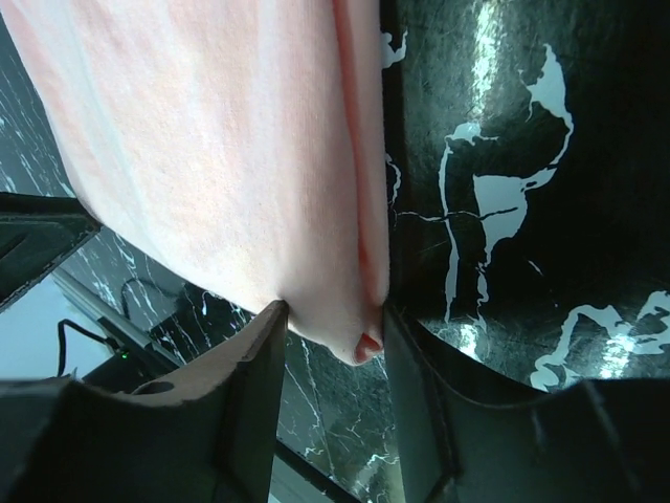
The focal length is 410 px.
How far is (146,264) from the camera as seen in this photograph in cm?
31.5

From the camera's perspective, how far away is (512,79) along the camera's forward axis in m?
0.085

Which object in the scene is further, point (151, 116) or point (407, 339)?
point (151, 116)

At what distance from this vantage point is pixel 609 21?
0.070 metres

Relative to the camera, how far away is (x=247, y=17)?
9.9cm

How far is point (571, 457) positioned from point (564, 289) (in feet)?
0.248

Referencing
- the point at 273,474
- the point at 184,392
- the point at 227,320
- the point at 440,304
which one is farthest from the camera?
the point at 273,474

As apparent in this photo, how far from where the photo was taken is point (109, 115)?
162 mm

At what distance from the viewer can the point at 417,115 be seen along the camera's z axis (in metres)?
0.103

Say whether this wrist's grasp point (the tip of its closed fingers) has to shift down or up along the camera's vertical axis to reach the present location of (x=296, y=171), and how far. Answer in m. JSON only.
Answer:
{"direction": "up", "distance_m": 0.042}

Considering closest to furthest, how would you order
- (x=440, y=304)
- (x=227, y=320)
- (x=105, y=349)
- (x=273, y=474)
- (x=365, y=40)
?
1. (x=365, y=40)
2. (x=440, y=304)
3. (x=227, y=320)
4. (x=273, y=474)
5. (x=105, y=349)

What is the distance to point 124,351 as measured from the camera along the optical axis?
0.514 m

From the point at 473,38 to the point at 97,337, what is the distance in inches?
24.31

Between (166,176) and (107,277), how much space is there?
32.1 centimetres

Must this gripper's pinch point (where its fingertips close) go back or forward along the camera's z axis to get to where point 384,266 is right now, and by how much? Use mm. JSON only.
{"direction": "back", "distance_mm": 23}

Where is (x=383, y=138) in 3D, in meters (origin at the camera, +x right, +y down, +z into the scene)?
(0.012, -0.031, 0.109)

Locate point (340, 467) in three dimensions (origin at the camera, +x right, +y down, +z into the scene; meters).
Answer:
(0.001, 0.144, 0.276)

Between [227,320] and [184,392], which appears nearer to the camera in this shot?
[184,392]

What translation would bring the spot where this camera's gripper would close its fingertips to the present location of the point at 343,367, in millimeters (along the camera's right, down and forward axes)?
(4, 34, 49)

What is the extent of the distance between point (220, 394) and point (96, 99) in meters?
0.150

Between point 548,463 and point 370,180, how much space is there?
0.270 ft

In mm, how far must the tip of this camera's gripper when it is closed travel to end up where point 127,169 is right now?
111

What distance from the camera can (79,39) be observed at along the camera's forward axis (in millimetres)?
148

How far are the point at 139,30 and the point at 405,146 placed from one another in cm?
9.1

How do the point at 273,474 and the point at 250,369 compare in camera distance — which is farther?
the point at 273,474

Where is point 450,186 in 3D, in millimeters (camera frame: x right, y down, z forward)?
(29, -18, 107)

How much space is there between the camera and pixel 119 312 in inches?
19.01
